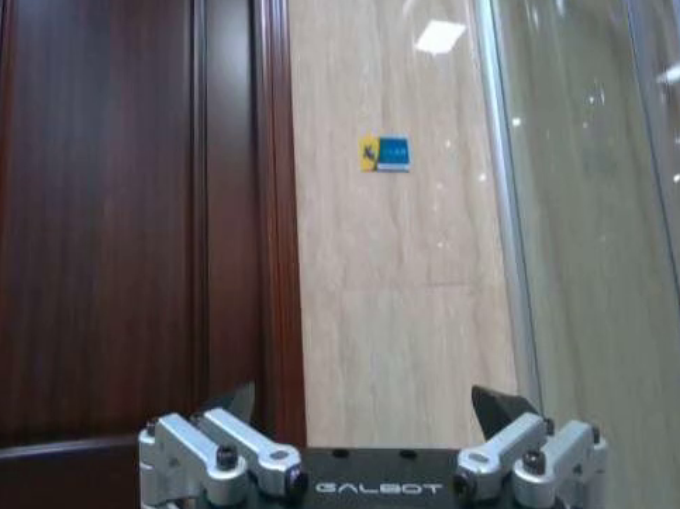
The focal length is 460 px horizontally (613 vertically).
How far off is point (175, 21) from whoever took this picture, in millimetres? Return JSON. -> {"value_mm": 1115}
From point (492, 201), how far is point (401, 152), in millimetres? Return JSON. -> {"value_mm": 245}
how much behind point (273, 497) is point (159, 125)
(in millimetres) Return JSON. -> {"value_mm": 929}
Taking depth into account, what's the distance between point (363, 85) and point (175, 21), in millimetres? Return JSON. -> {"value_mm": 481}
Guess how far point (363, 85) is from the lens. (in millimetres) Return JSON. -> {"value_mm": 1090}
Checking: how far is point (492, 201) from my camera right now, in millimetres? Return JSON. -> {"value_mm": 1116}
